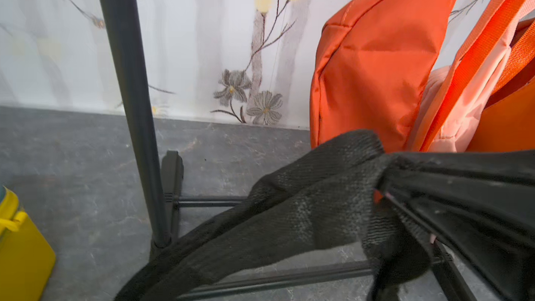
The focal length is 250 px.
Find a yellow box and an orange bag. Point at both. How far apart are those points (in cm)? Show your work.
Yellow box: pixel (5, 291), depth ≈ 26.6 cm
Orange bag: pixel (380, 42), depth ≈ 24.9 cm
Difference across the image ≈ 45.7 cm
Depth difference = 26.6 - 24.9 = 1.7 cm
Distance = sqrt(difference across the image^2 + depth difference^2) = sqrt(45.7^2 + 1.7^2) = 45.7 cm
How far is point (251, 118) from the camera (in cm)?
72.6
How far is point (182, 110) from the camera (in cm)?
63.3
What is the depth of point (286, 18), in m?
0.580
